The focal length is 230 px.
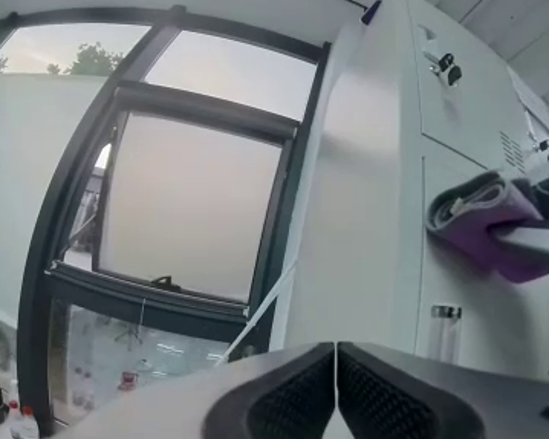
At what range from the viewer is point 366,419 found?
71 mm

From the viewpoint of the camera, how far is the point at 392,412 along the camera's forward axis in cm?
5.7

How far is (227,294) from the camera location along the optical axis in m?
0.998

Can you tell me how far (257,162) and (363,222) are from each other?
0.890 meters

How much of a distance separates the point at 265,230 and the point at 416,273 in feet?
2.465

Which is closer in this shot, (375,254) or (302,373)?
(302,373)

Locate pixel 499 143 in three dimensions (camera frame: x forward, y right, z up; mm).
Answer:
(233, 328, 123)

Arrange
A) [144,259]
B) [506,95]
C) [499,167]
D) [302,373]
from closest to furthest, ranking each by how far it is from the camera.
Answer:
[302,373] < [499,167] < [506,95] < [144,259]

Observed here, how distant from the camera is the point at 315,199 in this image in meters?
0.519

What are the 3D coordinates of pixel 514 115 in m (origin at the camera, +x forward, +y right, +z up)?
(0.272, 0.447, 0.214)

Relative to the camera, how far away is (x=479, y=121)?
23.5 centimetres

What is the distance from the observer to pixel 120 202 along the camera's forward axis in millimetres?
995

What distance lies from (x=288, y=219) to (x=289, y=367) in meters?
0.787

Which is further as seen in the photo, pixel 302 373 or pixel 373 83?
pixel 373 83

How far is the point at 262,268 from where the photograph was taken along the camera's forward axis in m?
0.826

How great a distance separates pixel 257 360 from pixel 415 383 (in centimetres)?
6.1

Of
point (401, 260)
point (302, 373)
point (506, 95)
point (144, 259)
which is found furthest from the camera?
point (144, 259)

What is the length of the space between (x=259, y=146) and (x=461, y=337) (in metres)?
1.062

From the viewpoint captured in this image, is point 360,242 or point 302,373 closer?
point 302,373

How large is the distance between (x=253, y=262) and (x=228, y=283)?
0.142 meters

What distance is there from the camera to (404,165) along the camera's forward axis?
18.9cm

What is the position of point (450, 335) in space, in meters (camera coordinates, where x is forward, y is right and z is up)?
(0.152, 0.151, -0.106)

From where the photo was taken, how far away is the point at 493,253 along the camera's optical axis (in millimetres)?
140
